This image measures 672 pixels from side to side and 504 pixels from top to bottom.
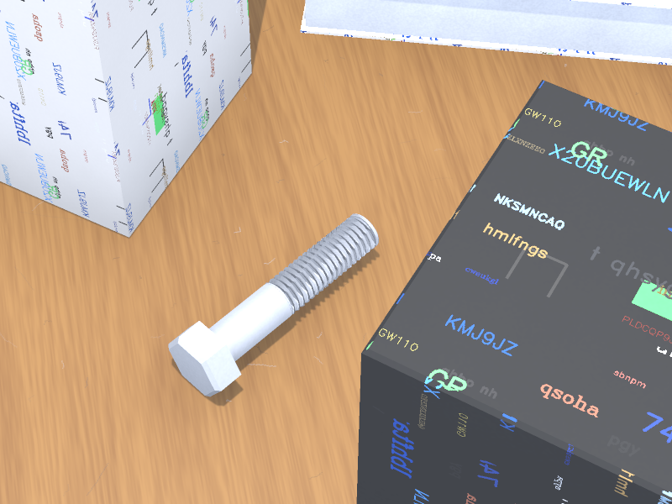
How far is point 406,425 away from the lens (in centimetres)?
26.6

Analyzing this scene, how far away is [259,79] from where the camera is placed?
52.7 cm

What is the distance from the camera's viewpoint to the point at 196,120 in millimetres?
501

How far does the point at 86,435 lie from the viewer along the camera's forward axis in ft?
1.474

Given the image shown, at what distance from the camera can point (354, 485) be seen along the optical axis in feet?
1.445

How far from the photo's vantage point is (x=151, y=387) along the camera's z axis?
0.458m

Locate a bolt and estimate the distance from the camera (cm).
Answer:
(268,307), 45.7 cm

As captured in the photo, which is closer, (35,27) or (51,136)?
(35,27)

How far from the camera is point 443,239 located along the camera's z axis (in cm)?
26.9

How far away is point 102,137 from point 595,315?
0.225m

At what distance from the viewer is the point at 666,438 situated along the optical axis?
0.810ft

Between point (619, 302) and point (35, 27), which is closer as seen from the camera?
point (619, 302)

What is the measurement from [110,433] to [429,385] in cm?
21.3

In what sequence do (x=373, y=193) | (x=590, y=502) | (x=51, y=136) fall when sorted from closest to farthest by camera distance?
(x=590, y=502) < (x=51, y=136) < (x=373, y=193)

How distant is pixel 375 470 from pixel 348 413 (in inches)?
6.70

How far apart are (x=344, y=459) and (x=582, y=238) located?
0.189m

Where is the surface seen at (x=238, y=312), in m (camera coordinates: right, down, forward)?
(-0.027, 0.017, 0.456)

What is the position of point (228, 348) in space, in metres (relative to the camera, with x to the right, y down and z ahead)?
(-0.029, 0.026, 0.450)
